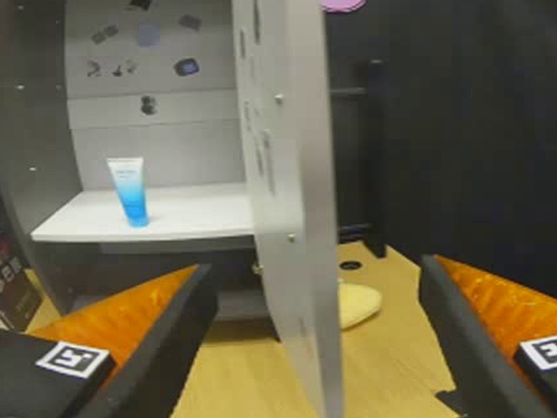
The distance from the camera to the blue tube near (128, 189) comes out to 60 centimeters.
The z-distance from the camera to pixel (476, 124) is 112 centimeters.
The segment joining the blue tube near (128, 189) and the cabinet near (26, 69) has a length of 29 centimeters.
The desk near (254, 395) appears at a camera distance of 61 centimeters.
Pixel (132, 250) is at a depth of 96 centimeters.
